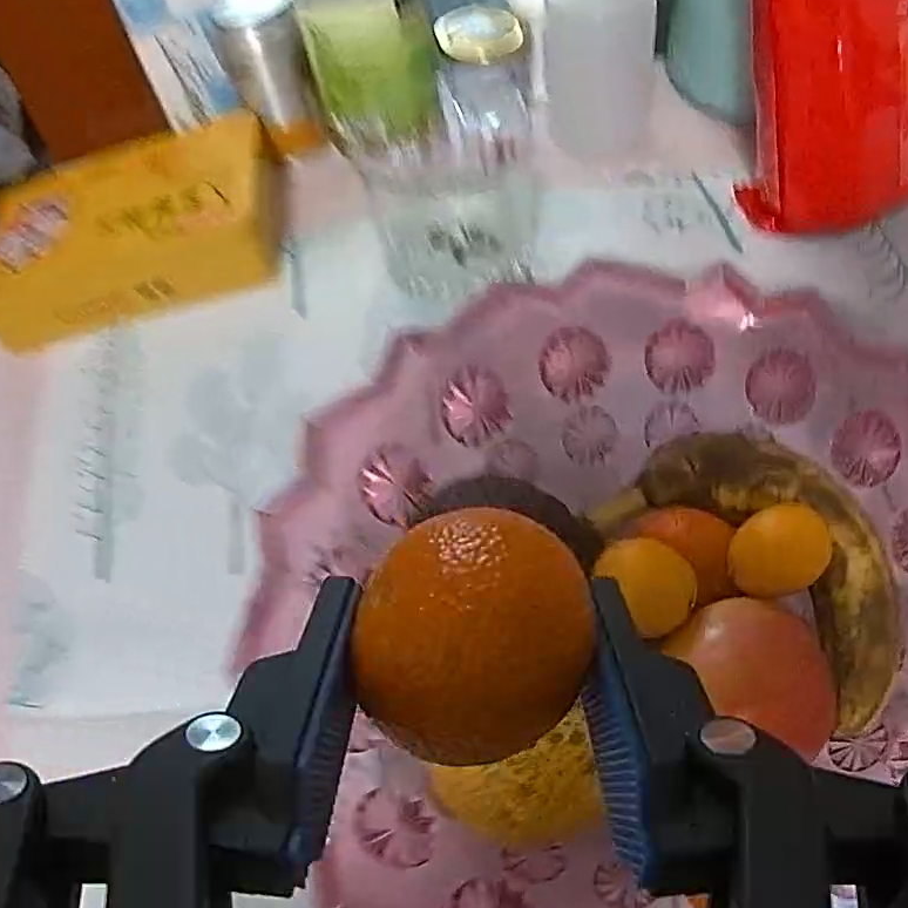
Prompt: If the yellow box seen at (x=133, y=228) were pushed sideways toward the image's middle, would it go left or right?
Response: right

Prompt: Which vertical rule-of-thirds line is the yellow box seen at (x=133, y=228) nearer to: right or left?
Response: left

